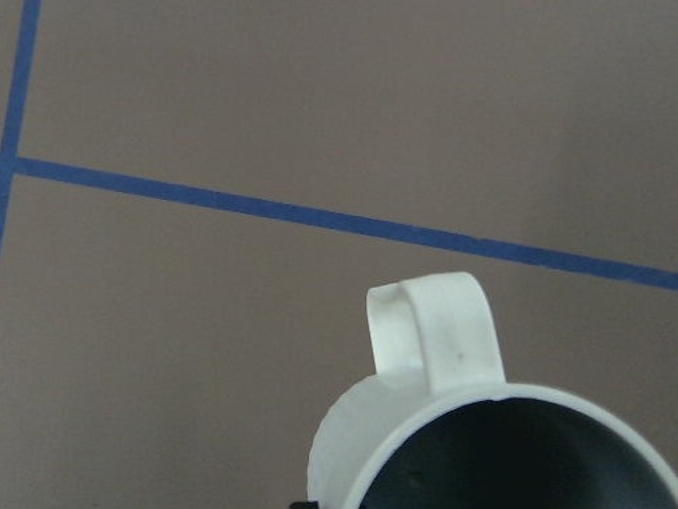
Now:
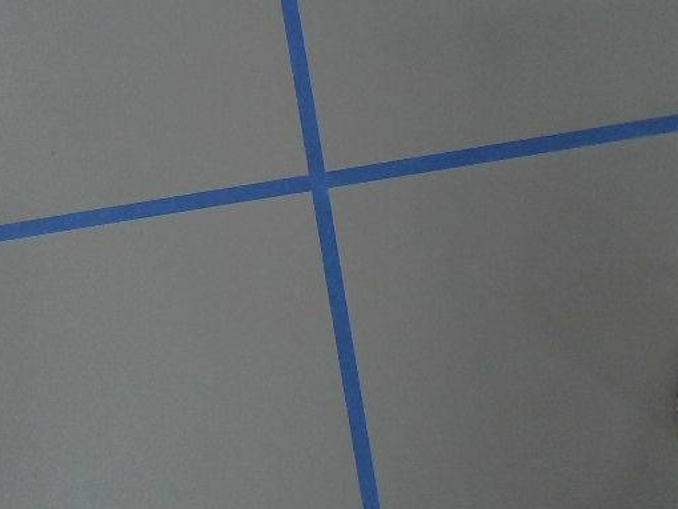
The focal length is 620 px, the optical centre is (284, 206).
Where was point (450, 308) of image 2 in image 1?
[91, 333]
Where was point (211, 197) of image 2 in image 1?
out of view
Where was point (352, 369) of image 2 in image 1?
out of view
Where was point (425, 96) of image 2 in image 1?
[142, 114]
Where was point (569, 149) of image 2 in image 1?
[263, 218]
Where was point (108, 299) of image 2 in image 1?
out of view
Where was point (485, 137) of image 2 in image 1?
[185, 176]
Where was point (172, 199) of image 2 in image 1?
out of view
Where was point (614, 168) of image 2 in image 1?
[300, 252]
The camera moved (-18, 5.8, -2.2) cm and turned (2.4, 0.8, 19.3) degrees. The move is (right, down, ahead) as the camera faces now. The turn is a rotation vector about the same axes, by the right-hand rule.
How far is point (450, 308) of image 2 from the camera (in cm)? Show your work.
Match in image 1: (91, 333)
Lens distortion: small
Corrected for the turn = (91, 333) rotated by (-2.4, -0.8, -19.3) degrees = (137, 420)
Disparity in x = 137 - 450 = -313 px
Pixels from centre = 137 - 284 = -147 px
Depth = (focal length * move right - pixels from centre * move ahead) / disparity = (620 * (-18) - (-147) * (-2.2)) / (-313) = (-11160 - 323.4) / (-313) = -11483.4 / (-313) = 36.7 cm
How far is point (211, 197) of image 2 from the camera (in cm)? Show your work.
Match in image 1: out of view, so can't triangulate
Depth: about 37.6 cm
